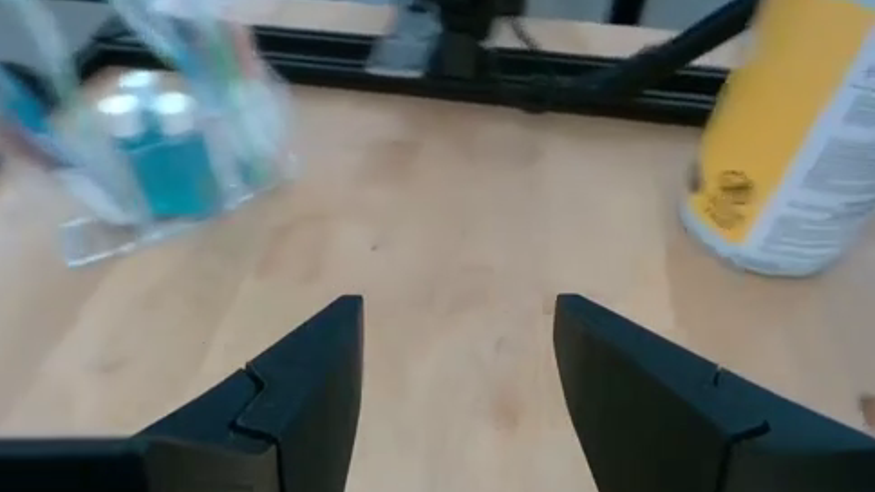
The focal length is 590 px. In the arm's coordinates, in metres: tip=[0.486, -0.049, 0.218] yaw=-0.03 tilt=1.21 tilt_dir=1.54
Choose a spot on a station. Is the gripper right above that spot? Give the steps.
Station: pixel (452, 369)
Going straight down, the gripper lands: below the image
Error right in the image ≈ 0.021 m
Error up in the image ≈ 0.132 m
Image right, in the arm's axes = (cos(yaw), sin(yaw)) = (cos(-0.03), sin(-0.03)) = (1.000, -0.030)
Image up, in the arm's axes = (-sin(yaw), cos(yaw)) = (0.030, 1.000)
Move = error right · image right + error up · image up = 0.021 · (1.000, -0.030) + 0.132 · (0.030, 1.000) = (0.025, 0.131) m
New position = tip + move = (0.486, -0.049) + (0.025, 0.131) = (0.511, 0.082) m
Distance to move = √(0.025² + 0.131²) = 0.133 m
Lined up (within 0.02 m)? 0.133 ≥ 0.02, so no
